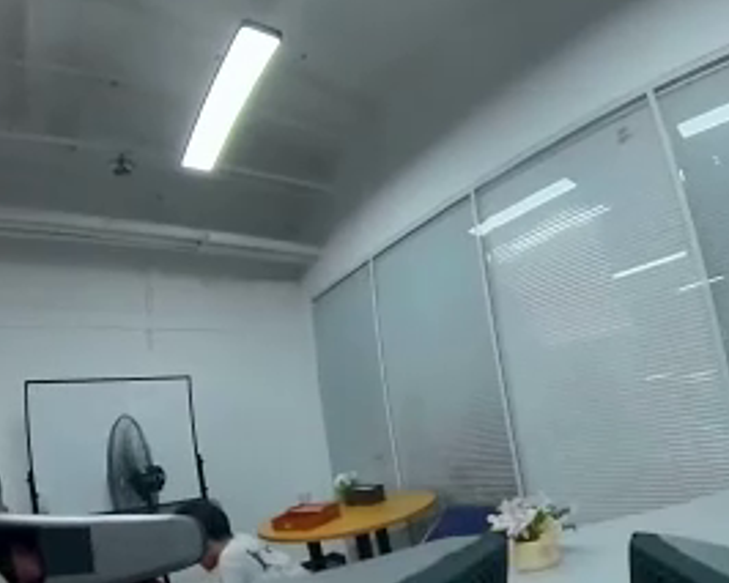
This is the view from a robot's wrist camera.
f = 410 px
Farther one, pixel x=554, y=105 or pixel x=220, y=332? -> Pixel x=220, y=332, it's more distant.
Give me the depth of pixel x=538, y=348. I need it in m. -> 1.86 metres from the camera.
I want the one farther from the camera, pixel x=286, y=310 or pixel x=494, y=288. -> I'd go with pixel x=286, y=310.
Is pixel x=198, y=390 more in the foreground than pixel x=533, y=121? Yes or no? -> no
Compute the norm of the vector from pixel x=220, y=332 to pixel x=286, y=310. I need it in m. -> About 0.67 metres.
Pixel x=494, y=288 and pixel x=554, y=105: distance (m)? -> I'd say 1.04 metres.
